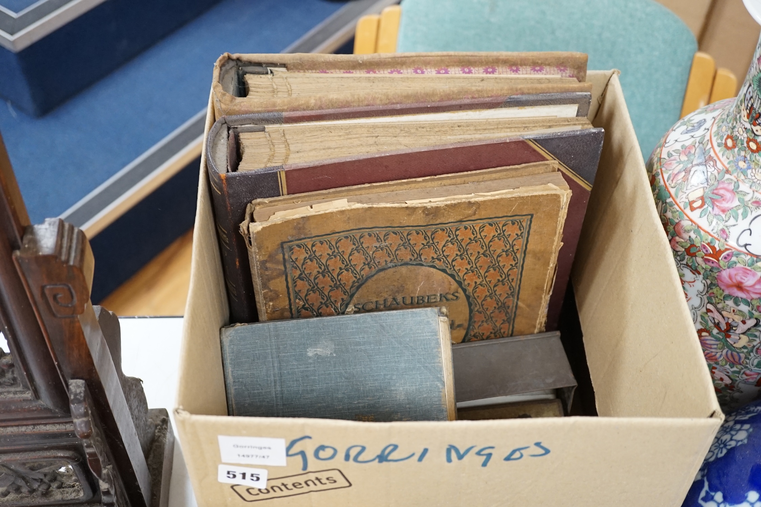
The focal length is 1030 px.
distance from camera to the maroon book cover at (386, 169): 83.1 cm
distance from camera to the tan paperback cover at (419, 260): 86.7 cm
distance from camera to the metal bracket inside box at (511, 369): 92.3 cm
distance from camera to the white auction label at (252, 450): 71.6 cm
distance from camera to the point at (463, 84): 88.8 cm
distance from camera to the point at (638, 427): 71.2 cm
